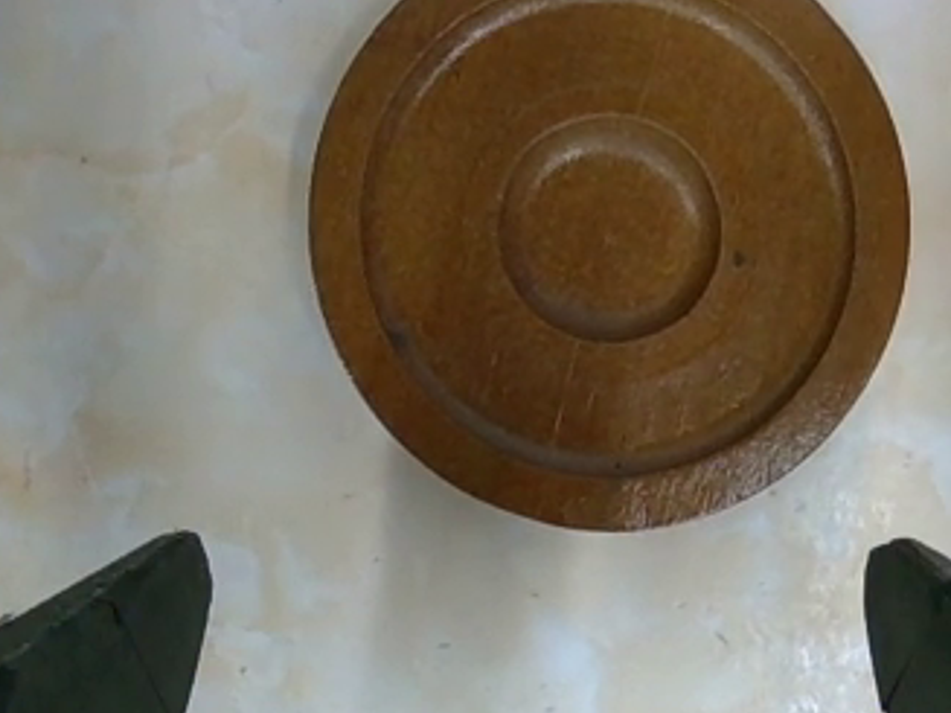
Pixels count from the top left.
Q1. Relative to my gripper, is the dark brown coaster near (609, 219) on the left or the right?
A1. right

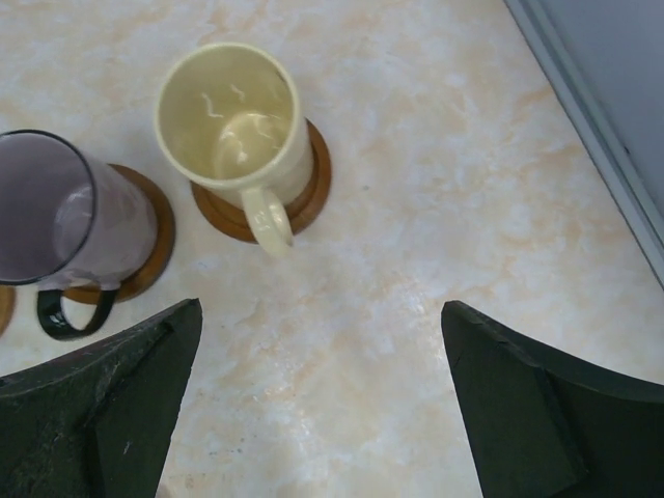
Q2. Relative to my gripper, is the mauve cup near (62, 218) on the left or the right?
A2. left

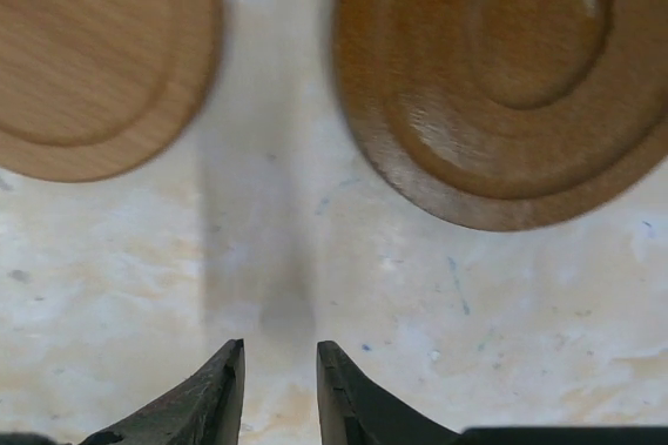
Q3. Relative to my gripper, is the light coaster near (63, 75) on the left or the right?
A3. left

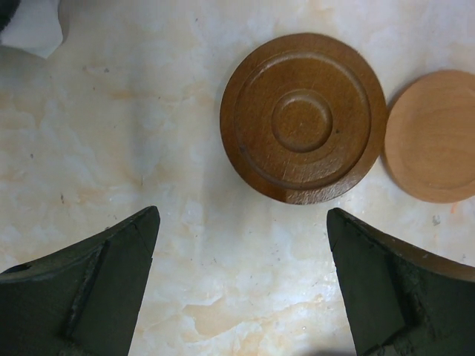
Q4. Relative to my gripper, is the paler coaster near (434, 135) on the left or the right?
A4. right

